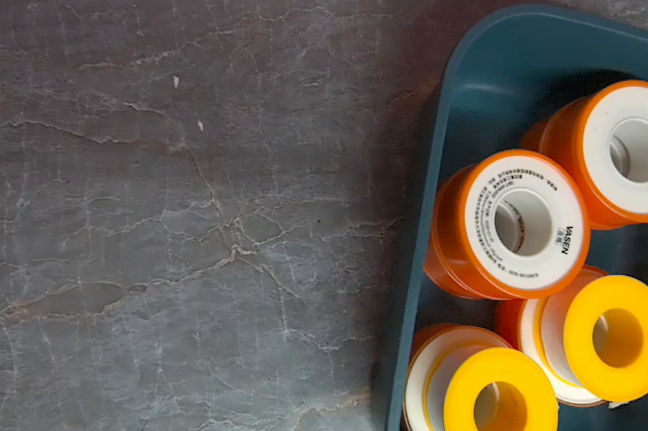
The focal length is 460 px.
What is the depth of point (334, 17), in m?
0.290
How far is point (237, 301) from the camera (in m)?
0.269
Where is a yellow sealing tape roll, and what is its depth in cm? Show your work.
Pixel: (508, 421)
Opposite edges: (445, 403), (557, 414)
Size in the image = √((557 − 445)² + (414 − 403)²) = 113 px
Real size ≈ 5.7 cm
Distance = focal length × real size / size in the image = 460 × 5.7 / 113 = 23.2 cm
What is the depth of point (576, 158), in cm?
23.7
